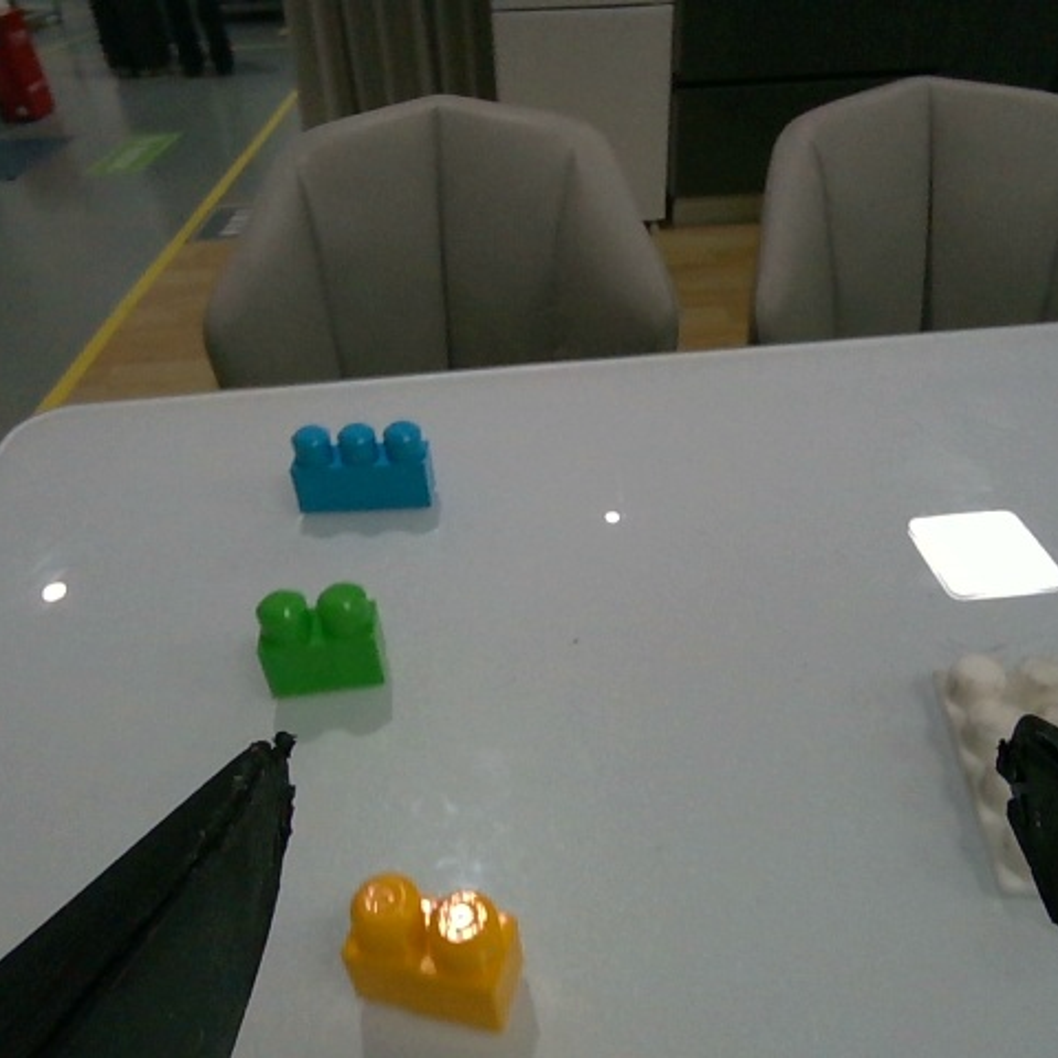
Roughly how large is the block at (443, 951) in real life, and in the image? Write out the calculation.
True size ≈ 7.0 cm
Edge pixels: (350, 931), (522, 969)
Size in the image = sqrt((522 - 350)^2 + (969 - 931)^2) = 176 px
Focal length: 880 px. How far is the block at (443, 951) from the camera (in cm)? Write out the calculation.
Depth = focal length * true size / size in the image = 880 * 7.0 / 176 = 35.0 cm
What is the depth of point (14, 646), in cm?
54.0
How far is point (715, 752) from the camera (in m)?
0.454
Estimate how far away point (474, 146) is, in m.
0.929
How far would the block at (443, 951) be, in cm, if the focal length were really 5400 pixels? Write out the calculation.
Depth = focal length * true size / size in the image = 5400 * 7.0 / 176 = 214.8 cm
